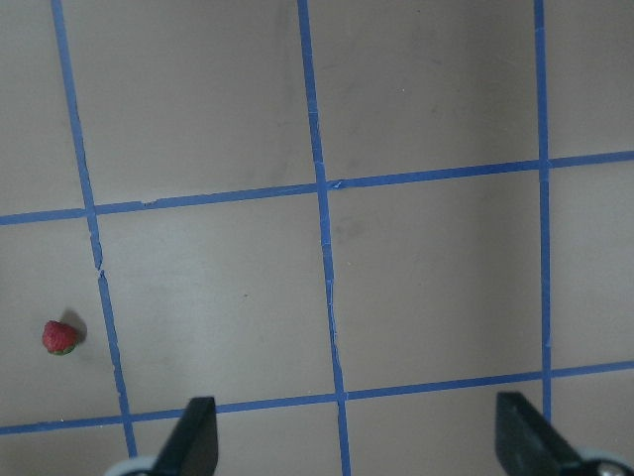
can u tell if the strawberry is left or right of gripper
(A) right
(B) left
Answer: (B) left
What distance along the pointing axis separates the jaws from the strawberry?
(A) 9.6 centimeters
(B) 30.7 centimeters
(C) 5.4 centimeters
(D) 17.2 centimeters
Answer: (B) 30.7 centimeters
